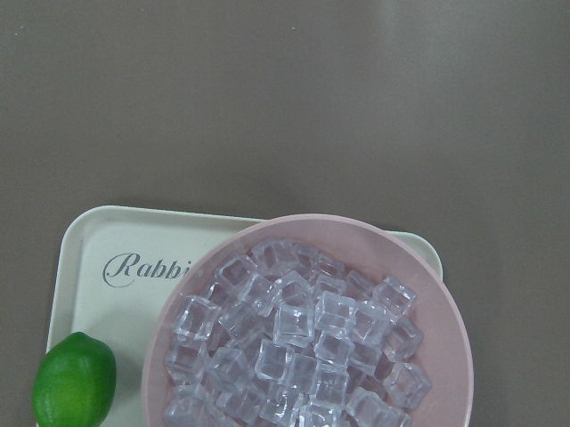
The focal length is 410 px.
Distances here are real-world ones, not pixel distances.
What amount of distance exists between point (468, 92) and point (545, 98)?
0.08m

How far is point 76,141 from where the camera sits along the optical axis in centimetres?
33.6

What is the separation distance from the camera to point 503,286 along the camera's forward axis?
376 millimetres

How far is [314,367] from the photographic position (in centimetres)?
28.0

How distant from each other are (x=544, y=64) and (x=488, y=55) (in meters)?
0.06

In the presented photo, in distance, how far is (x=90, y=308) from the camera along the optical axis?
1.060 ft

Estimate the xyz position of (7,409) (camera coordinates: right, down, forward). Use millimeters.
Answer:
(-209, 146, 309)

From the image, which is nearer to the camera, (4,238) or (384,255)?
(384,255)

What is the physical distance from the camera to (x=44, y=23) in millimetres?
342

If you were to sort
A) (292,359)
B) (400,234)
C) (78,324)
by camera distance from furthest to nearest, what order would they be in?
(400,234) > (78,324) > (292,359)

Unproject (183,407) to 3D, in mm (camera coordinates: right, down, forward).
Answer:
(-63, 119, 255)

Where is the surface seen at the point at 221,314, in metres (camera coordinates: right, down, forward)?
(-0.042, 0.065, 0.274)

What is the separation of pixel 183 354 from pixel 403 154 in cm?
25.1

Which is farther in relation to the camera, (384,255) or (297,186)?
(297,186)

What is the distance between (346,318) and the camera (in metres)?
0.28

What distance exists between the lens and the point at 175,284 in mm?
334

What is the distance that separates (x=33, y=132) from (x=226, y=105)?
0.513ft

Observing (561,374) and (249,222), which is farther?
(561,374)

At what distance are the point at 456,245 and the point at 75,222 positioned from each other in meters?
0.32

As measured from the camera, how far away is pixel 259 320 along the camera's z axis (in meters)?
0.28

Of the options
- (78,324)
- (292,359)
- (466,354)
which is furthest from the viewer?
(78,324)

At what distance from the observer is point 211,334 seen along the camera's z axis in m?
0.27

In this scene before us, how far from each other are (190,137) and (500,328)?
1.055ft
